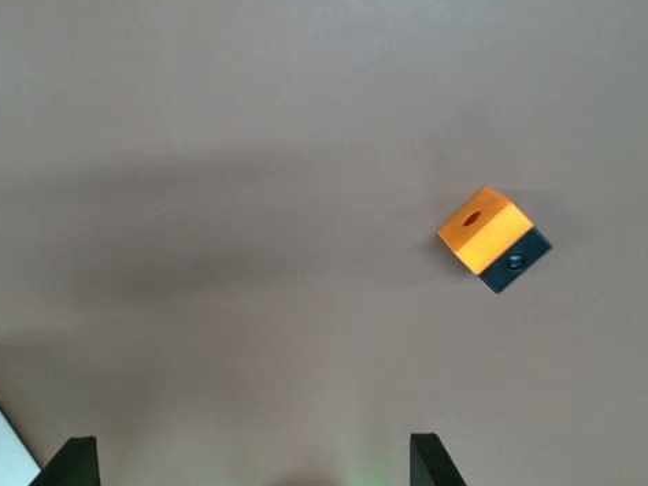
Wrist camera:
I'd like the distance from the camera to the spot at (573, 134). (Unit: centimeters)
56.2
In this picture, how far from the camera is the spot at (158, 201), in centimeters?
56.5
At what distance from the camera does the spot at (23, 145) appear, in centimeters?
54.0
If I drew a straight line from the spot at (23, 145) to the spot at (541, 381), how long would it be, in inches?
25.6
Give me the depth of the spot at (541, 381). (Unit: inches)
25.8
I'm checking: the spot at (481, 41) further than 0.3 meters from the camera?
Yes
